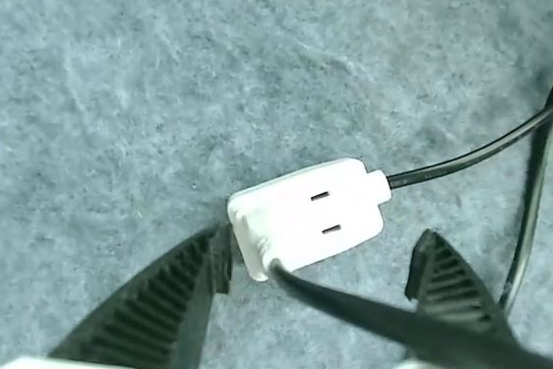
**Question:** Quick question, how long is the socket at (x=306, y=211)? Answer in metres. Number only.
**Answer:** 0.056

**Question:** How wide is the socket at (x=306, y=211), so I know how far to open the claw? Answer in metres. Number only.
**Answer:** 0.030

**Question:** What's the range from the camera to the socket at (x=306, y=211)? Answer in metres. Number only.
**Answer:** 0.147

